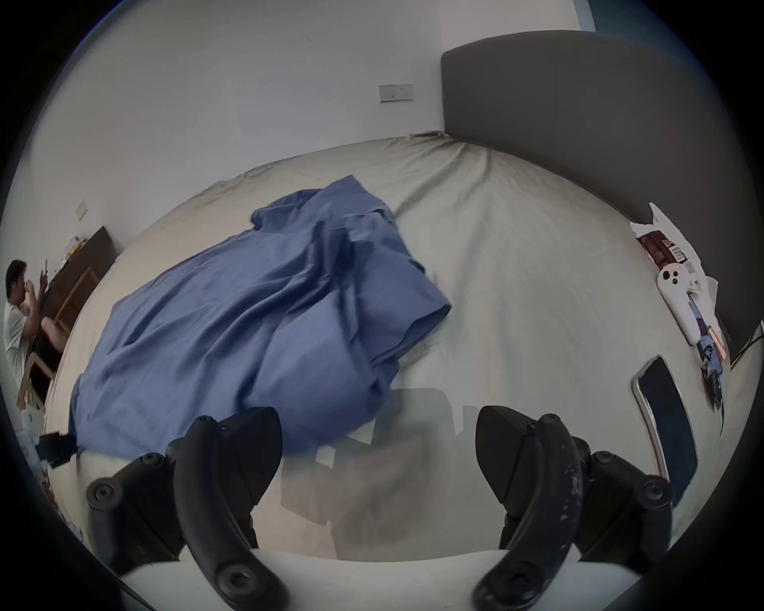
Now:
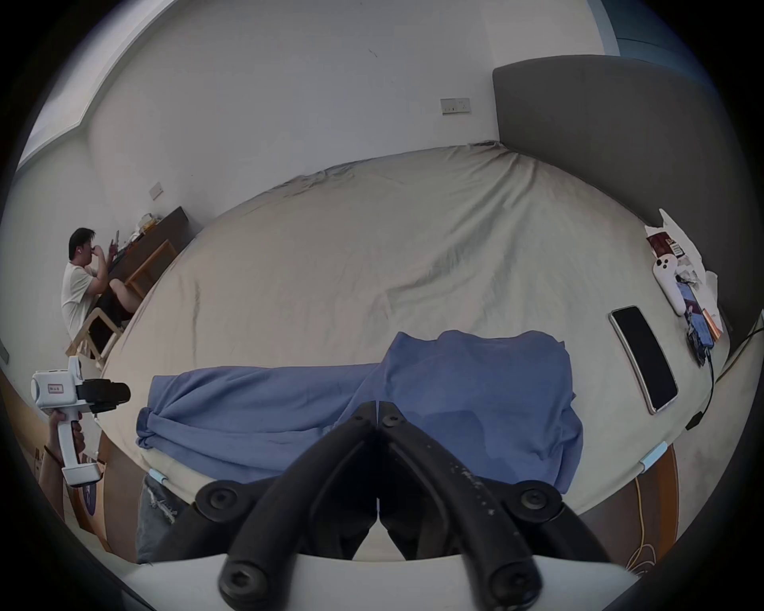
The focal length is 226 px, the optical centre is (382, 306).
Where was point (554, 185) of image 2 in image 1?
[515, 174]
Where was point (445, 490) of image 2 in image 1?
on the gripper
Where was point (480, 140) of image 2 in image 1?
[423, 130]
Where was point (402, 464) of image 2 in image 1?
on the gripper
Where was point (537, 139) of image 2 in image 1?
[490, 125]
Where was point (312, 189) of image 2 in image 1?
[223, 196]
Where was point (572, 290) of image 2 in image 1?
[578, 346]
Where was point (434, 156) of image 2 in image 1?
[367, 148]
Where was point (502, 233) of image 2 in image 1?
[454, 243]
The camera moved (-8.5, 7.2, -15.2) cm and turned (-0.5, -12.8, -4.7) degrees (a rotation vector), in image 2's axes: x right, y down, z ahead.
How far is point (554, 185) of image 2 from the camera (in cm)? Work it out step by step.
Match in image 1: (515, 174)
Lens distortion: too large to triangulate
Depth by eye ~ 50.6 cm
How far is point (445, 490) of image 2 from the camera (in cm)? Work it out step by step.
Match in image 1: it moves with the camera, so can't triangulate
Depth by eye ~ 4.6 cm
